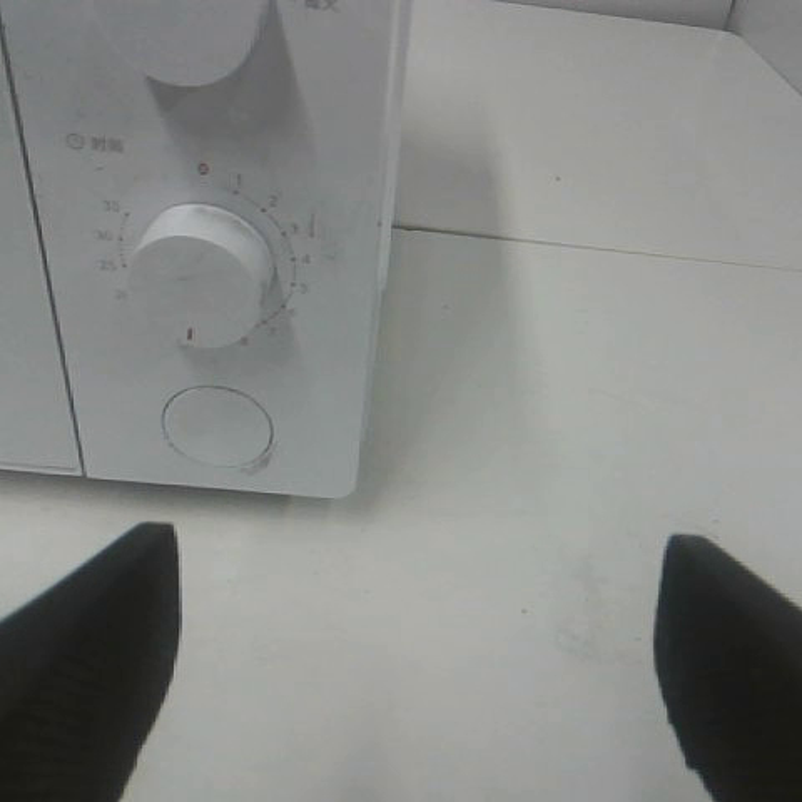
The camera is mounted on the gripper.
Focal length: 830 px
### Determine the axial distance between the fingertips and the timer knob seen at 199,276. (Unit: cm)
The timer knob seen at 199,276 is 11.6 cm ahead.

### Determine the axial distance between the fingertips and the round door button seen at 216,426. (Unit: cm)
The round door button seen at 216,426 is 14.7 cm ahead.

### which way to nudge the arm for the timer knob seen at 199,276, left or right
Looks like left.

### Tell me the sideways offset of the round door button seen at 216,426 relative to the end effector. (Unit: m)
It's 0.066 m left.

